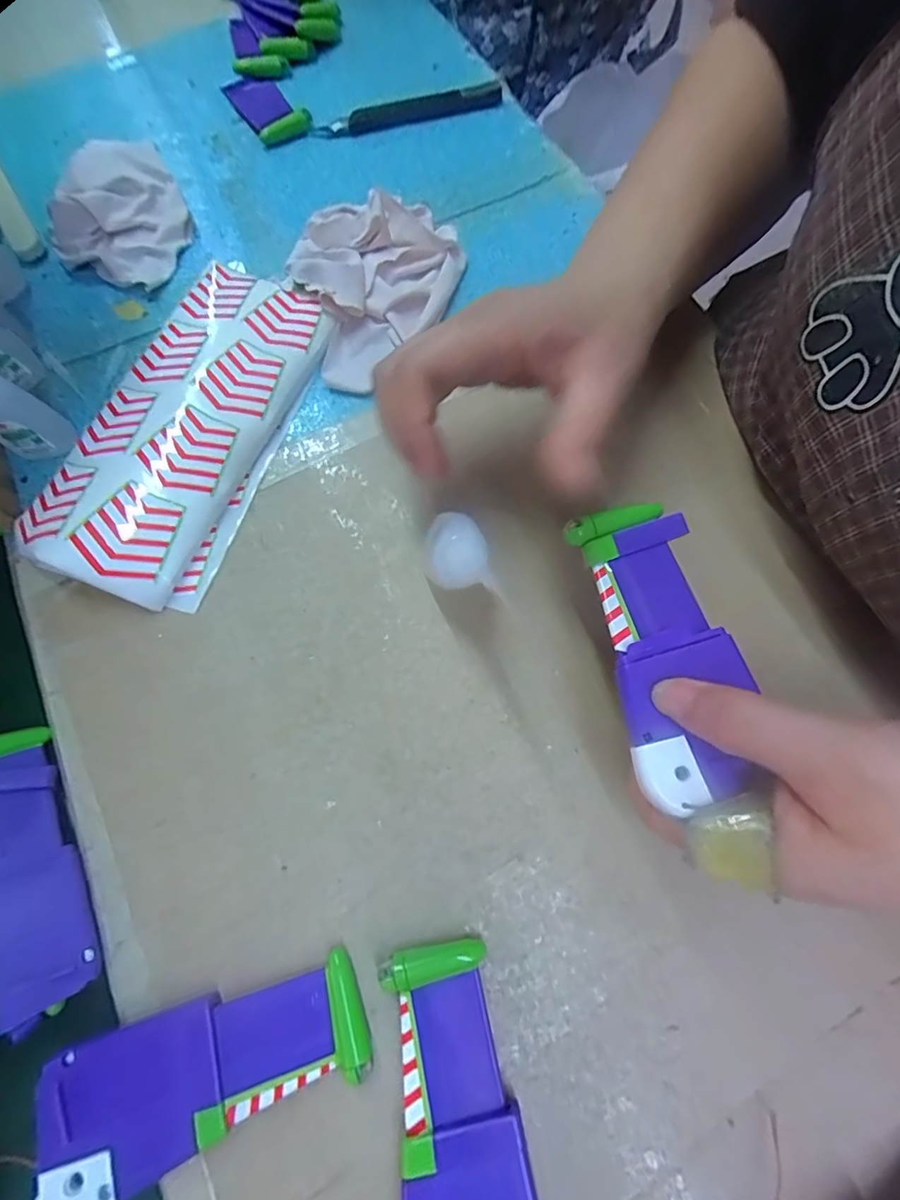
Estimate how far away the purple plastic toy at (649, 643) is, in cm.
19.3
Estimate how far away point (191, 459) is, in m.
0.27
